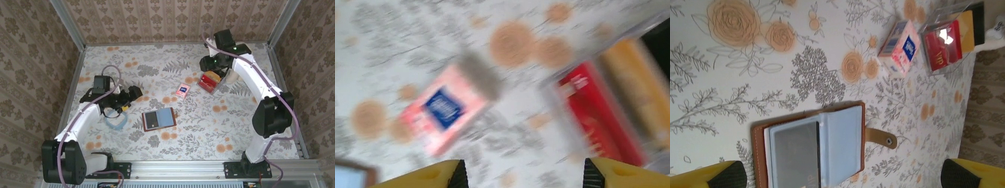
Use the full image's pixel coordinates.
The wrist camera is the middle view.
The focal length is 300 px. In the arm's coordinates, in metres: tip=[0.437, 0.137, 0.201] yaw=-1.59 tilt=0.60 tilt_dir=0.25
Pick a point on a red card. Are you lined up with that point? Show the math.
Red card: at (599, 112)
Spot straight below the gripper: (559, 123)
Error right in the image ≈ 0.034 m
Error up in the image ≈ 0.012 m
Image right, in the arm's axes = (cos(yaw), sin(yaw)) = (cos(-1.59), sin(-1.59)) = (-0.019, -1.000)
Image up, in the arm's axes = (-sin(yaw), cos(yaw)) = (1.000, -0.019)
Move = error right × image right + error up × image up = 0.034 × (-0.019, -1.000) + 0.012 × (1.000, -0.019) = (0.011, -0.034) m
Goal = tip + move = (0.437, 0.137) + (0.011, -0.034) = (0.448, 0.103) m
Distance to move = √(0.011² + (-0.034)²) = 0.036 m
Lined up (within 0.02 m)? 0.036 ≥ 0.02, so no
